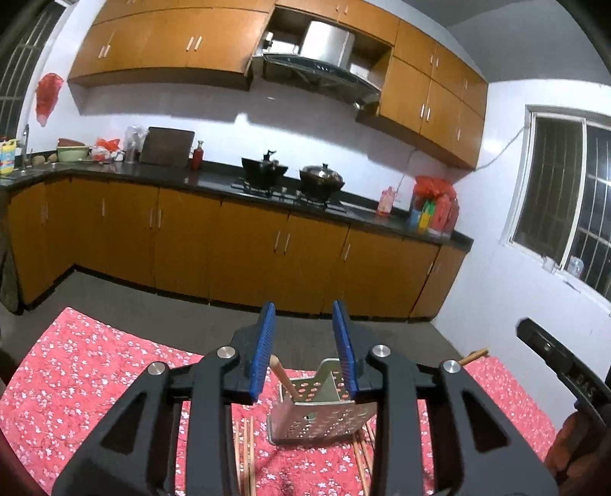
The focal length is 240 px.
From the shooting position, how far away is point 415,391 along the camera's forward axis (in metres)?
0.062

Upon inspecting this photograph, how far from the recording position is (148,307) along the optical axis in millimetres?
1187

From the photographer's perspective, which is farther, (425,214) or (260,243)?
(425,214)

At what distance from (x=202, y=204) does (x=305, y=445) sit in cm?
119.6

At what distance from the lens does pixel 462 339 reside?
1.552 meters

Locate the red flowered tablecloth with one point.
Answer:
(95, 382)

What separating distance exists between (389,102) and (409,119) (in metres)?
0.203

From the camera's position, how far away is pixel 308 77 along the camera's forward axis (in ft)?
4.222

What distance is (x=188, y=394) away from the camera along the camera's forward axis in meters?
0.061

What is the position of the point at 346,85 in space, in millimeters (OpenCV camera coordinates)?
(273, -1072, 1279)

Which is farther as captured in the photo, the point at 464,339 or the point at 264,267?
the point at 464,339

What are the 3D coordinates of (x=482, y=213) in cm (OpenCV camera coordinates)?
(150.0, -28.8, 158.2)

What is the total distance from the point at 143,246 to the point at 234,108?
1172 mm

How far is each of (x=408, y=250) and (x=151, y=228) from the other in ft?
5.455

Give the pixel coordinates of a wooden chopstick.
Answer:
(284,376)

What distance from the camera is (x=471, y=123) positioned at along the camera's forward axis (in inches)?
58.40

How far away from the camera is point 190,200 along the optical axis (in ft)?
3.792

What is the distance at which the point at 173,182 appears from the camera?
1105mm

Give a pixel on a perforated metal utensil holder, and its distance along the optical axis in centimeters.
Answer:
[321, 416], 21.7 centimeters

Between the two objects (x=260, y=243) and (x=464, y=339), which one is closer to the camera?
(x=260, y=243)
